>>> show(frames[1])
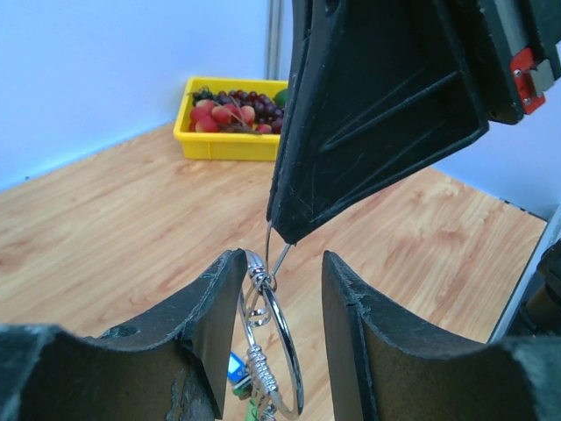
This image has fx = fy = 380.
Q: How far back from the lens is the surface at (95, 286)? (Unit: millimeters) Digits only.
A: 500
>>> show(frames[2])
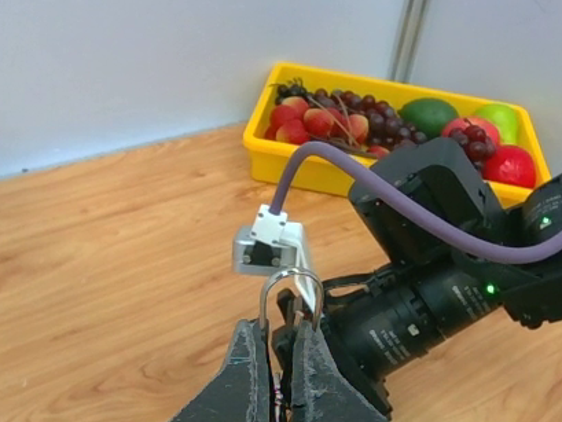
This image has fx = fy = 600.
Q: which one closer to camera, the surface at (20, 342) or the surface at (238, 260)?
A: surface at (238, 260)
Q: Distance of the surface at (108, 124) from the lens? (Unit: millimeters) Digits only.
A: 773
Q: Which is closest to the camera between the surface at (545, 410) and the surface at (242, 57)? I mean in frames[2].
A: surface at (545, 410)
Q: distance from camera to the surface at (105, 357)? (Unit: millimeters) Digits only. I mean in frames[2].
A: 499
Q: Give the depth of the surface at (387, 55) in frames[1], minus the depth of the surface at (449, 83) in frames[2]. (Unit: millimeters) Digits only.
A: -861
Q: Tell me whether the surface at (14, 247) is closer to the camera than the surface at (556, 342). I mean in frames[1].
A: no
